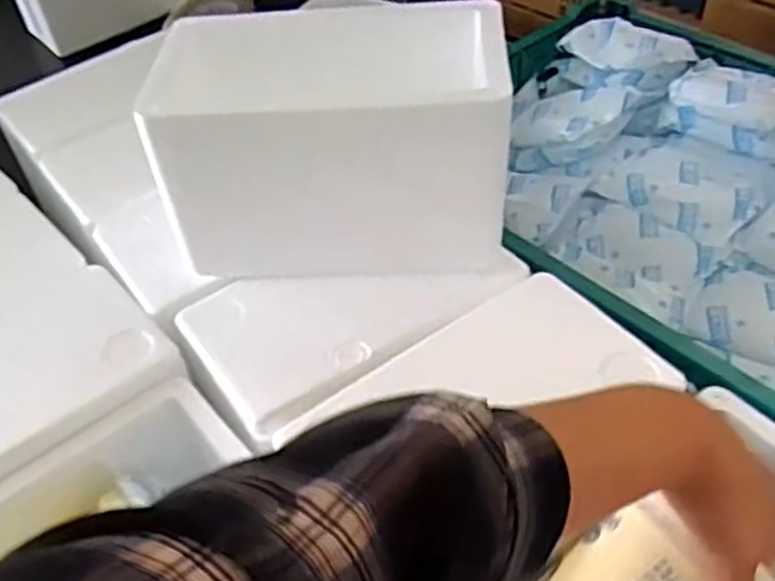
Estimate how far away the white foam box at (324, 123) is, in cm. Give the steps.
Edge pixels: (134, 123), (511, 123)
True size ≈ 29.9 cm
Size in pixels = 511 − 134 = 377 px
Focal length ≈ 800 px
Distance = focal length × true size / size in pixels = 800 × 29.9 / 377 = 63.4 cm
